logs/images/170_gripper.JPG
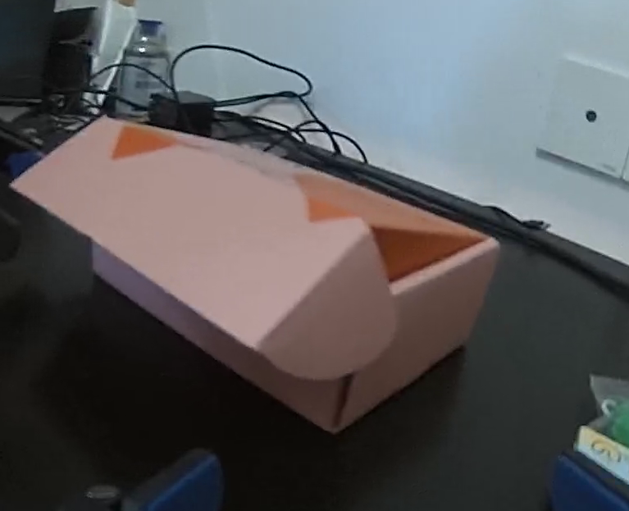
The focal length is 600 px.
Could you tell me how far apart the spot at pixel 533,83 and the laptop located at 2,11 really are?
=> 0.678 metres
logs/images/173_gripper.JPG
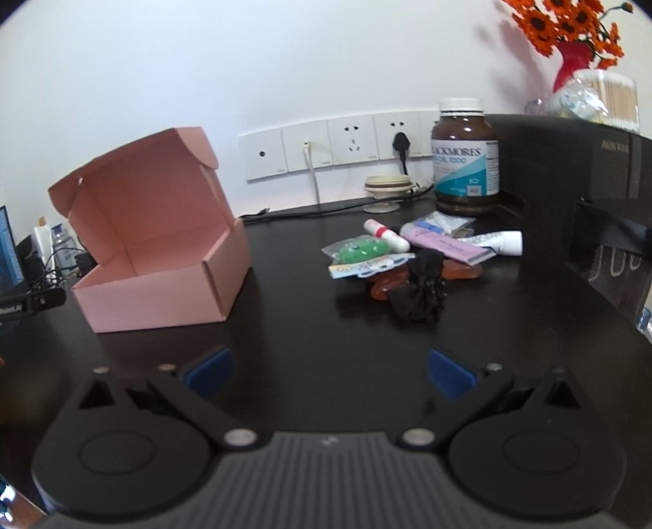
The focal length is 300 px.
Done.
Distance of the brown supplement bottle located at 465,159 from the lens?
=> 0.340 metres
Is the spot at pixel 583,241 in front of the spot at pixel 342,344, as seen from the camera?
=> No
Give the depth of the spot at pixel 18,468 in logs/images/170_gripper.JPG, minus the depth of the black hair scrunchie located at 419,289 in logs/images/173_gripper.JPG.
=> -0.030 metres
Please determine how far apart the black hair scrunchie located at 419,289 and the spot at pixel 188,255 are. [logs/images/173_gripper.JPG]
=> 0.268 metres
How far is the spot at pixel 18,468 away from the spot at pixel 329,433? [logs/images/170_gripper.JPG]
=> 0.117 metres
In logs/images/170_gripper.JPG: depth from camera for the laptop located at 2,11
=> 0.701 metres
